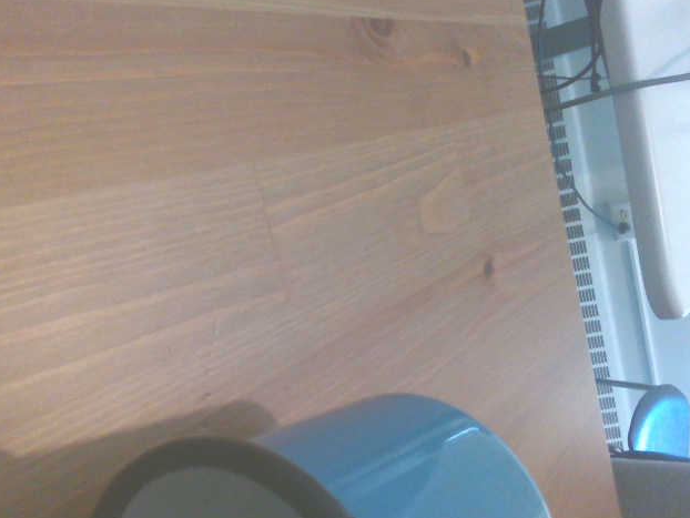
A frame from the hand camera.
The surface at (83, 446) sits 153 mm from the camera.
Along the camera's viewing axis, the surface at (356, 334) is 234 mm out.
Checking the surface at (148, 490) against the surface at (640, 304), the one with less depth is the surface at (148, 490).
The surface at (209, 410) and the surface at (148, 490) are 48 mm apart.
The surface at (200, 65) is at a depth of 193 mm.
